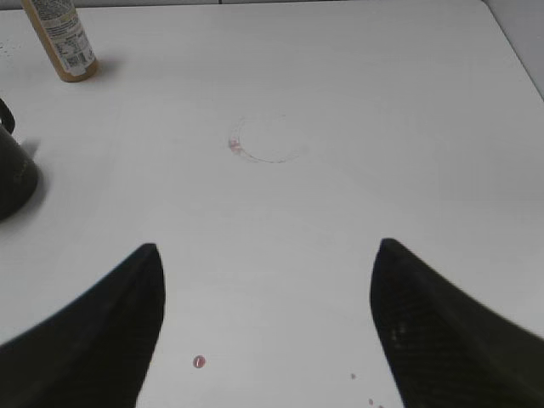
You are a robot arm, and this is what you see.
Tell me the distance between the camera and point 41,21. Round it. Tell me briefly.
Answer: 46 centimetres.
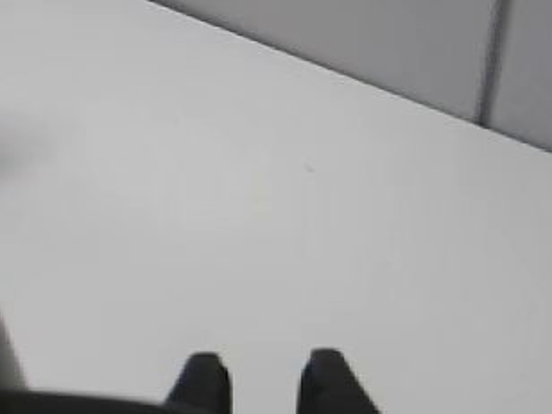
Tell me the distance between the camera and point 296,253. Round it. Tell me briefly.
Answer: 28 centimetres.
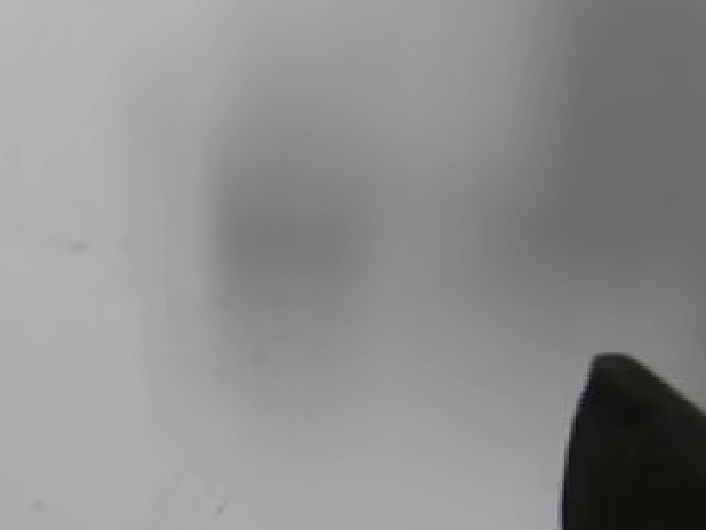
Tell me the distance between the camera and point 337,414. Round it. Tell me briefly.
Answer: 21 centimetres.
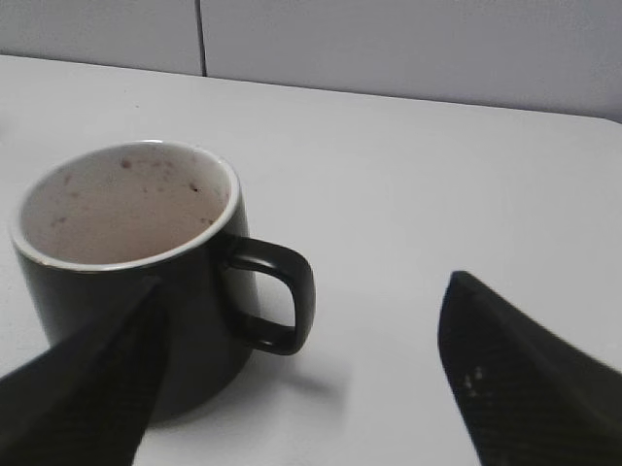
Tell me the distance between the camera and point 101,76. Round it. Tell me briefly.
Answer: 45 centimetres.
